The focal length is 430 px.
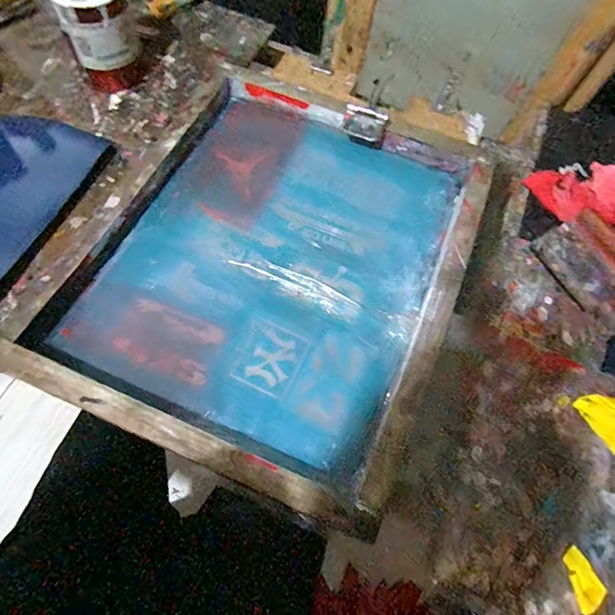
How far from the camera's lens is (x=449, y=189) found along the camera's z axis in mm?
659

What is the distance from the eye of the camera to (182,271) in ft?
1.78

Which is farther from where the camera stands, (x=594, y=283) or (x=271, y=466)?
(x=594, y=283)

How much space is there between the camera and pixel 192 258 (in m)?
0.55

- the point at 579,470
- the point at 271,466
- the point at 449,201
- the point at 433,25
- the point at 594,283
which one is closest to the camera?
the point at 271,466

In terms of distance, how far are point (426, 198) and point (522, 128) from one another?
11.83 inches

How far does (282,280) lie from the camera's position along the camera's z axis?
22.14 inches

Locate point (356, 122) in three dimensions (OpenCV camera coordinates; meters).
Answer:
(0.071, -0.272, 0.631)

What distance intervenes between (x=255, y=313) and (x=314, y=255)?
118mm

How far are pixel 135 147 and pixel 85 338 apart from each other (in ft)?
1.05

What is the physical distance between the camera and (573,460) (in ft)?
1.67

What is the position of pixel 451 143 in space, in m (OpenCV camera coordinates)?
(0.214, -0.247, 0.655)

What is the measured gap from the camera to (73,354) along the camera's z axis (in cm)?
48.6

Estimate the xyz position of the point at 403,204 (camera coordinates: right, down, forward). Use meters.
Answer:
(0.139, -0.152, 0.640)

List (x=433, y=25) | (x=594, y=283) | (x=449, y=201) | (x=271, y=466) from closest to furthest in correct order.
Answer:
(x=271, y=466) → (x=594, y=283) → (x=449, y=201) → (x=433, y=25)

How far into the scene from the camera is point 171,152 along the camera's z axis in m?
0.60

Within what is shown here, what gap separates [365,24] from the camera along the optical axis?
29.56 inches

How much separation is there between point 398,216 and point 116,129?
17.92 inches

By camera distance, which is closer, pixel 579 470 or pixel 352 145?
pixel 579 470

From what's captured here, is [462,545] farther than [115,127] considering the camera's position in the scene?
No

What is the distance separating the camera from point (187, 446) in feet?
1.42

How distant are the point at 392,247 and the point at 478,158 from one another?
19.5 cm

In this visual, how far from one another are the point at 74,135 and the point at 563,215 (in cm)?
72.4
